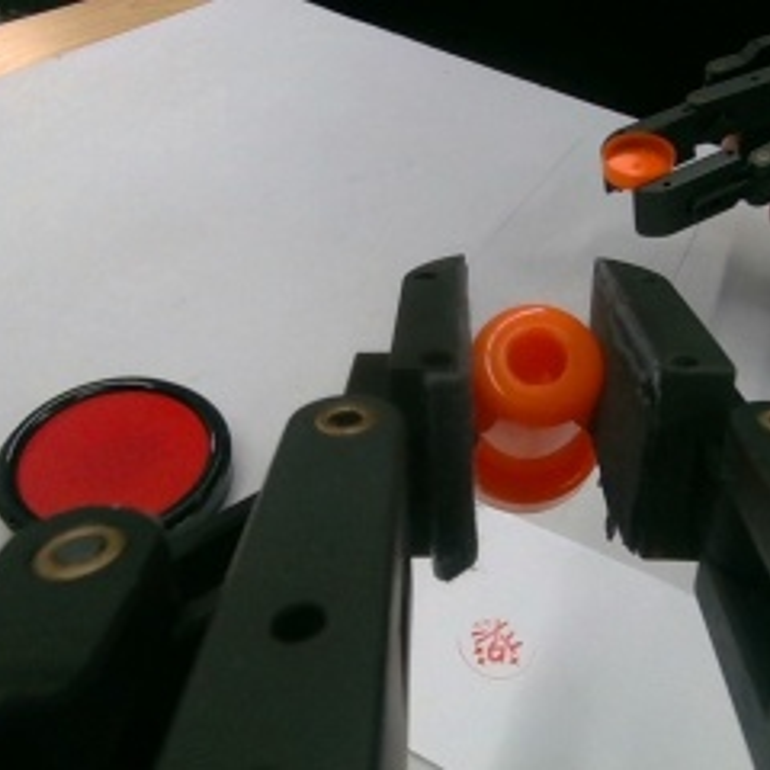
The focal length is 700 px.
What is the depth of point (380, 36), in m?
0.516
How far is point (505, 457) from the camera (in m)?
0.102
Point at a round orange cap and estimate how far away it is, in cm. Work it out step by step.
Pixel: (636, 155)
Edges: (604, 162), (675, 162)
Span in pixels = 675 − 604 = 71 px
Actual span ≈ 2.7 cm
Depth = focal length × actual span / span in pixels = 700 × 2.7 / 71 = 26.6 cm
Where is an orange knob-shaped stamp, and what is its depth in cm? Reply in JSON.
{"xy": [534, 367], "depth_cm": 10.0}
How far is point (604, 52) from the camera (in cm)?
59.3
